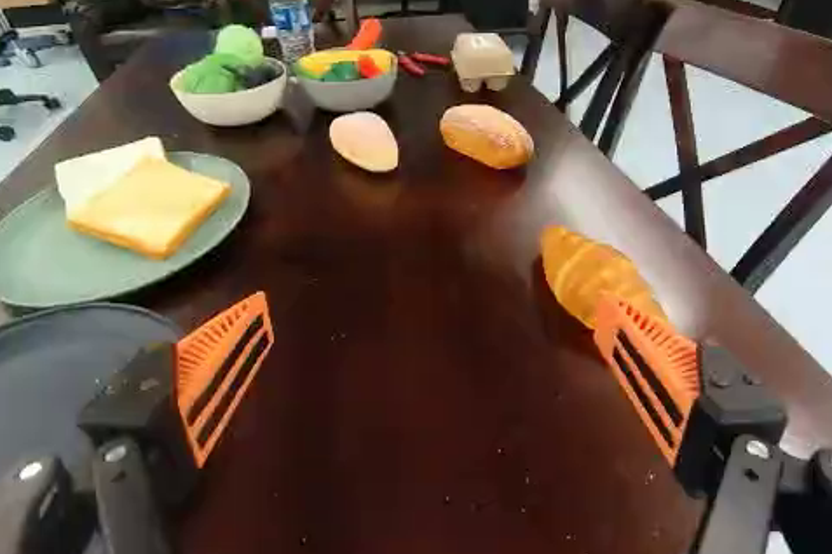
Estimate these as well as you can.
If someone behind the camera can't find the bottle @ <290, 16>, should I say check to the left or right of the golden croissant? left
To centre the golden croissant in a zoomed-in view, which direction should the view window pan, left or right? right
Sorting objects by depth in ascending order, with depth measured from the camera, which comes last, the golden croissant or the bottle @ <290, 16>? the bottle
